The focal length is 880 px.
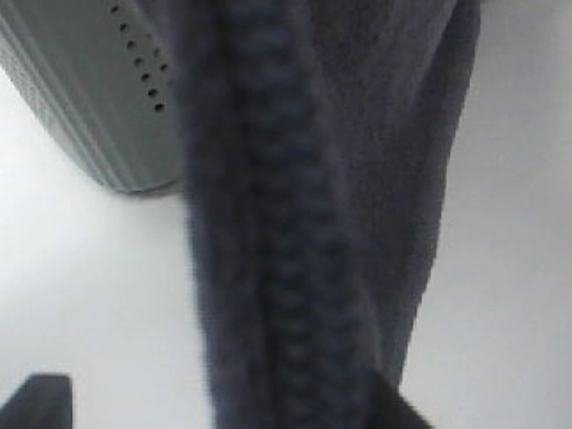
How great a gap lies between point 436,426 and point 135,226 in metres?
0.18

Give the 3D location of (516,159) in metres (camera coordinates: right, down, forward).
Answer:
(0.108, -0.026, 0.431)

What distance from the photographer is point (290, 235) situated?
88 mm

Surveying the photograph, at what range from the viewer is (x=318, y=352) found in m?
0.09

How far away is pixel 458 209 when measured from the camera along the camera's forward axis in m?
0.42

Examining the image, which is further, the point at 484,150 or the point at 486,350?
the point at 484,150

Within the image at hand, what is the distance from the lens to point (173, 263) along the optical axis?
43.6cm

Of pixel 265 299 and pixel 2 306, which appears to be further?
pixel 2 306

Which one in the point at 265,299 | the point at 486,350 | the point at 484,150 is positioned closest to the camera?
the point at 265,299

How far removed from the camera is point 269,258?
89mm

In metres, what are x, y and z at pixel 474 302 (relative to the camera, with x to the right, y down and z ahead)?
(0.079, 0.038, 0.388)

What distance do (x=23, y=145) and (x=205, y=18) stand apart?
18.03 inches

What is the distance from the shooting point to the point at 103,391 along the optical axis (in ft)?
1.31

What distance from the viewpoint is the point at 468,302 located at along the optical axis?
0.39 metres

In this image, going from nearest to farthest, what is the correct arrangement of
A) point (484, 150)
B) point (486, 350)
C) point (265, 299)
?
point (265, 299), point (486, 350), point (484, 150)

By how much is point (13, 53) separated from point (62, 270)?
11.8 cm

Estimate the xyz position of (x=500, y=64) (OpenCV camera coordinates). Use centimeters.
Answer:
(11.0, -7.8, 47.0)

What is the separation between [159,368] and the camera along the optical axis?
0.40 metres

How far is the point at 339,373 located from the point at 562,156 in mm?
356

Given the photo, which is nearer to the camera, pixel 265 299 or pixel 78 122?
pixel 265 299

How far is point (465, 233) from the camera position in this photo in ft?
1.35

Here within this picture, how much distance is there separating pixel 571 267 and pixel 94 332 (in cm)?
21.7
